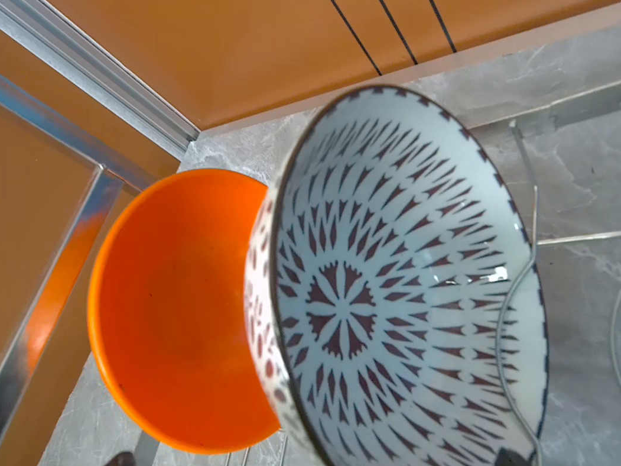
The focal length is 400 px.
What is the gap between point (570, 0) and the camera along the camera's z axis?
0.870 feet

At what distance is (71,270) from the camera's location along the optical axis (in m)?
0.181

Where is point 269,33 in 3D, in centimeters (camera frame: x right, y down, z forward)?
(-3.9, -17.7, 38.4)

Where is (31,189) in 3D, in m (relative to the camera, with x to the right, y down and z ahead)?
(-0.334, -0.048, 0.481)

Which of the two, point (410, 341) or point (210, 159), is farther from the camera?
point (210, 159)

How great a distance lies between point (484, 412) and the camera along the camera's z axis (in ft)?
0.422

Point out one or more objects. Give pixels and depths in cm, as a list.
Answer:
- glossy orange bowl (166, 318): 17.0 cm
- white black-lattice bowl (399, 318): 15.2 cm

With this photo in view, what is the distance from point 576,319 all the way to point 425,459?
10.4cm

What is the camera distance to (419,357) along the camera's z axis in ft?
0.478

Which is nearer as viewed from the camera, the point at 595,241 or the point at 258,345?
the point at 258,345

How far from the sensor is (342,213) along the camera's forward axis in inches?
5.82

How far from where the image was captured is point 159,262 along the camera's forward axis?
0.171 m

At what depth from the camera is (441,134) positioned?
0.139 m

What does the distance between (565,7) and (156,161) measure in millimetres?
512

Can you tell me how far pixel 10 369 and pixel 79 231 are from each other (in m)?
0.060

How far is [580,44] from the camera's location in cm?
23.3

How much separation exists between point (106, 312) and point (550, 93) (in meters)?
0.252

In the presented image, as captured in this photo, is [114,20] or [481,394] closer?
[481,394]
